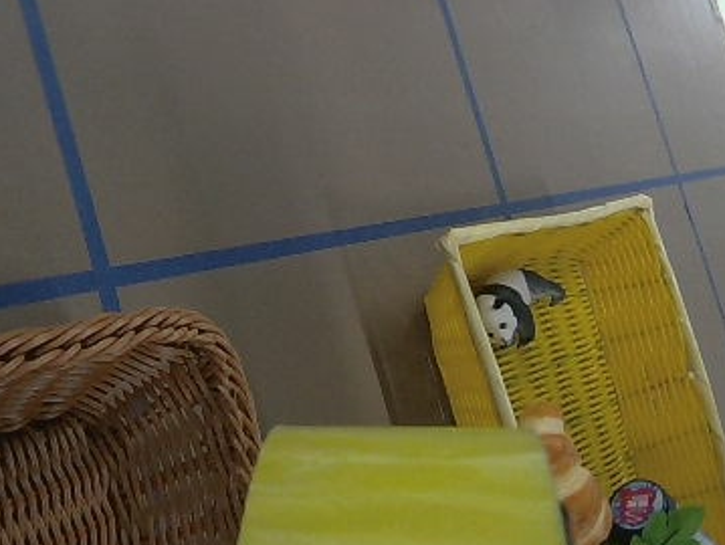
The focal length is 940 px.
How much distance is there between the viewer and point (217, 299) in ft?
1.569

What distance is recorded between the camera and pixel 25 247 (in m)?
0.396

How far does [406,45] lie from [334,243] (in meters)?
0.182

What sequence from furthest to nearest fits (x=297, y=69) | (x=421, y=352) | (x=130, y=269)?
(x=421, y=352) > (x=297, y=69) > (x=130, y=269)

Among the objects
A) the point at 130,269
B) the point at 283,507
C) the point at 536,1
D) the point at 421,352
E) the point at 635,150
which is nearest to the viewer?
the point at 283,507

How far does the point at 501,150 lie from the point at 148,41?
13.88 inches

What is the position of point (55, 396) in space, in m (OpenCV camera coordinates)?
(-0.118, 0.048, 0.358)

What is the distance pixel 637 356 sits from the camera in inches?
30.08

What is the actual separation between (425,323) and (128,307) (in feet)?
0.787

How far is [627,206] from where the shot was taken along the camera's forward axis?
28.03 inches

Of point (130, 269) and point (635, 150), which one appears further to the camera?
point (635, 150)

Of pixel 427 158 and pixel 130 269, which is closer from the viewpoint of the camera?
pixel 130 269

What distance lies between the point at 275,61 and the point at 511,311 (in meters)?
0.231

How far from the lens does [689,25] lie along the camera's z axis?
3.892ft

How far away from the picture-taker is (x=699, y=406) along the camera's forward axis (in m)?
0.742

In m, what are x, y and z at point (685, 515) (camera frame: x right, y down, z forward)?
(0.226, 0.170, 0.684)

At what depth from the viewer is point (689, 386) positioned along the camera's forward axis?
2.451ft

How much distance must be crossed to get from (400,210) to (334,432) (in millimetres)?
457

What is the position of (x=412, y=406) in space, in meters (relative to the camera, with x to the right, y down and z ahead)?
(0.031, 0.084, 0.596)

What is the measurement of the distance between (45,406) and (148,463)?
5.2 cm

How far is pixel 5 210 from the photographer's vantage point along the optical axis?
0.391 meters

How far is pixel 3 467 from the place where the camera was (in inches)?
14.23

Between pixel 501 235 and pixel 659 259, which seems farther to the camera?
pixel 659 259
